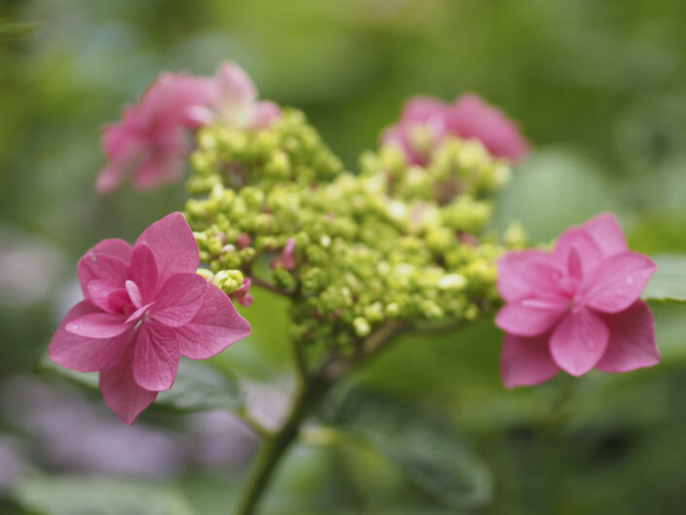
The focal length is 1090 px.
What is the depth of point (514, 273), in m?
0.224
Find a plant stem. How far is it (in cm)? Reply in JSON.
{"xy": [279, 444], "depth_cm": 25.2}
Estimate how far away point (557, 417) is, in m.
0.309
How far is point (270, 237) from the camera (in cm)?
22.5
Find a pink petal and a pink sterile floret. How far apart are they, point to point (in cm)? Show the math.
Pink petal: pixel (84, 346), depth ~ 20.6 cm
Pink sterile floret: pixel (144, 315), depth ~ 20.6 cm
Gap in the image plane ~ 1.3 cm
Depth gap = 20.6 - 20.6 = 0.0 cm
Total distance = sqrt(gap in the image plane**2 + depth gap**2) = sqrt(1.3**2 + 0.0**2) = 1.3 cm
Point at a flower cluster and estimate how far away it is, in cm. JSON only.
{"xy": [337, 242], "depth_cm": 23.1}
